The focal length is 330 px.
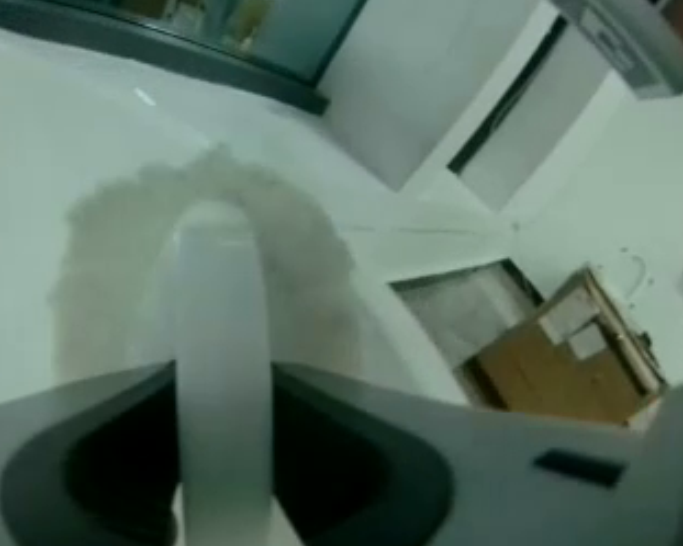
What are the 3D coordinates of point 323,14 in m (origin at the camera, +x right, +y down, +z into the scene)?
(-0.002, -0.636, 0.685)

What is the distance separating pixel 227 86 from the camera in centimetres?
54.1

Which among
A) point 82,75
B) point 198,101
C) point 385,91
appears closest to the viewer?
point 82,75

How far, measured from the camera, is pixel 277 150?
479 mm

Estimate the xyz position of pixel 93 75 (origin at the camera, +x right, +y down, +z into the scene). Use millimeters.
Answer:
(-320, -260, 305)

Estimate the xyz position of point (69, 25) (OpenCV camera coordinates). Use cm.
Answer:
(-38.0, -36.0, 28.5)

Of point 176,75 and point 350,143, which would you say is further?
point 350,143

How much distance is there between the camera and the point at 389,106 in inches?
24.93

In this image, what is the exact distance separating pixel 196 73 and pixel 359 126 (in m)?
0.36

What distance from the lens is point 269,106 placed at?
590mm

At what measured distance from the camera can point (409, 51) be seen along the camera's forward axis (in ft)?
1.93

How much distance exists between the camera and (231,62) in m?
0.52

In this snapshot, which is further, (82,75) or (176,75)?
(176,75)

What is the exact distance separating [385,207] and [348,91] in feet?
0.96

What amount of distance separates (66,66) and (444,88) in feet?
2.05

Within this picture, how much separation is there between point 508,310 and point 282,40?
1.88m

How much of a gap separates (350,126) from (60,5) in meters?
0.62

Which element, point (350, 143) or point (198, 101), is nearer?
point (198, 101)

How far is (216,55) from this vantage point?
498 millimetres

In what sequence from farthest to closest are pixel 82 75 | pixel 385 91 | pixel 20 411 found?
pixel 385 91
pixel 82 75
pixel 20 411

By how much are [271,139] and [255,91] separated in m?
0.19

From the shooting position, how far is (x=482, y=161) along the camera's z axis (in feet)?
4.11

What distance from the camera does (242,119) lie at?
47.9 centimetres
